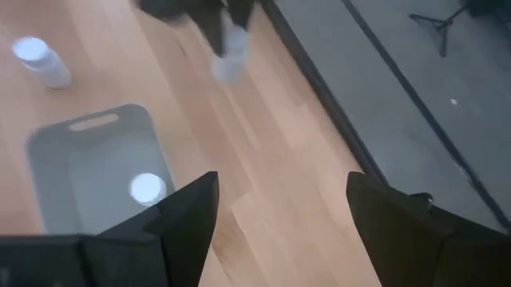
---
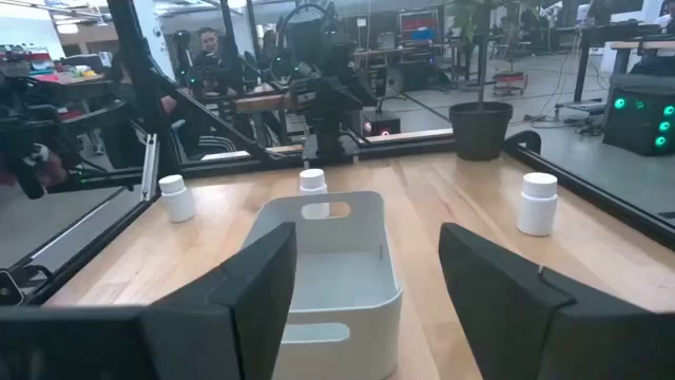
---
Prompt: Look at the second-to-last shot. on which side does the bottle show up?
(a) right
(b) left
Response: (b) left

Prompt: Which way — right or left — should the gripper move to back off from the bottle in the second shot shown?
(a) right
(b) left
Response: (b) left

